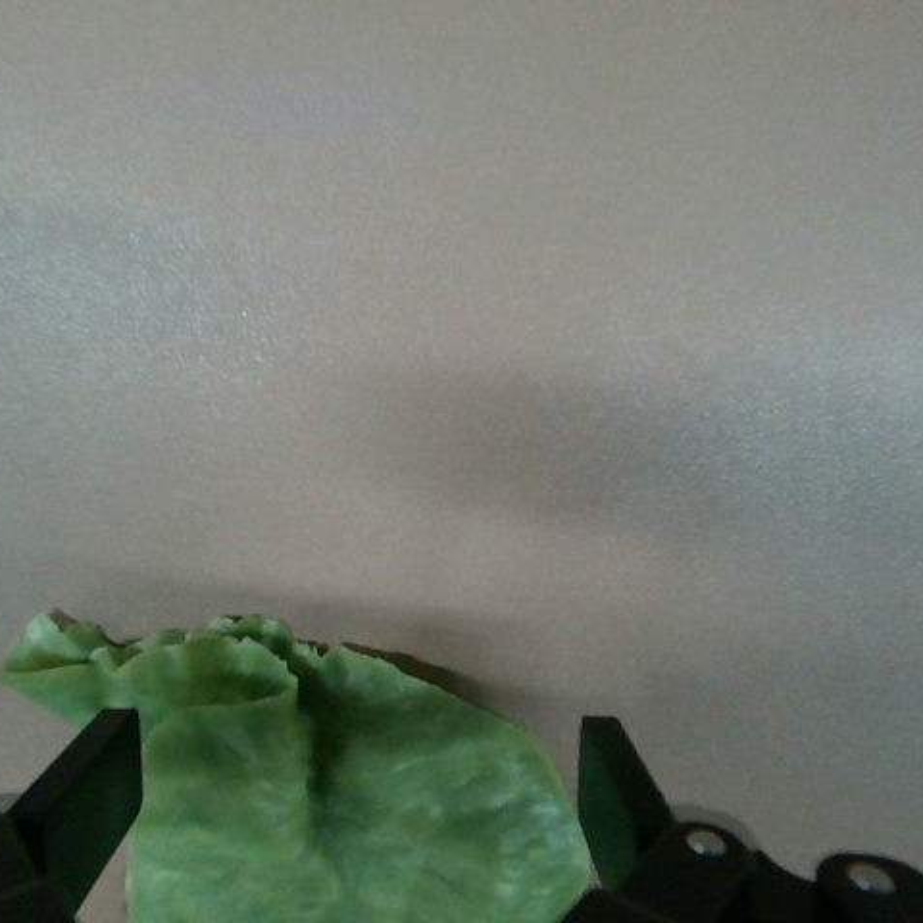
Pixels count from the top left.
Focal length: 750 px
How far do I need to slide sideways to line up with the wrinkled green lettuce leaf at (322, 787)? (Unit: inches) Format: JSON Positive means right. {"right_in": -0.4}
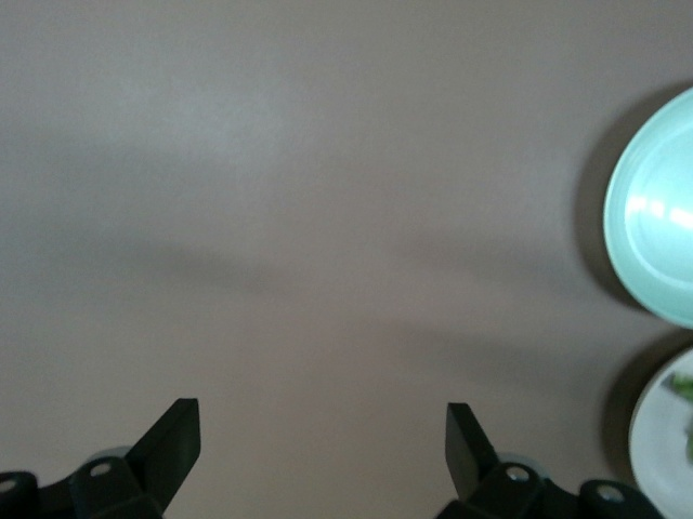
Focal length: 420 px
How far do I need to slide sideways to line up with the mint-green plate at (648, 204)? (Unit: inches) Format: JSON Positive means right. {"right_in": 10.1}
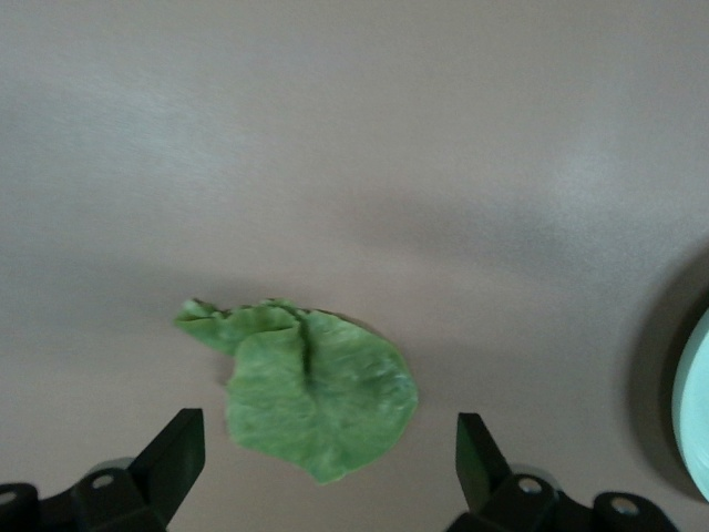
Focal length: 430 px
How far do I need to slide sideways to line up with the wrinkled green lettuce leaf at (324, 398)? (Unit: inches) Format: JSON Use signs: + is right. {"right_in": -0.4}
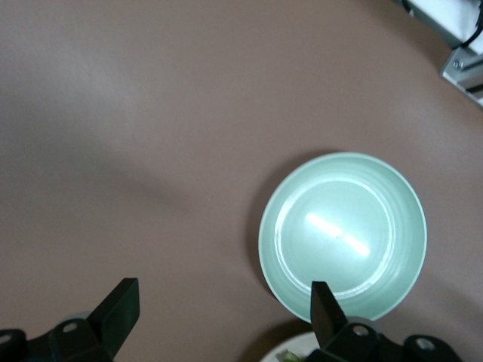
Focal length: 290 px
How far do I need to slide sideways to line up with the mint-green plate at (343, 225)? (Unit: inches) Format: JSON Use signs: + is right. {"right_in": 5.0}
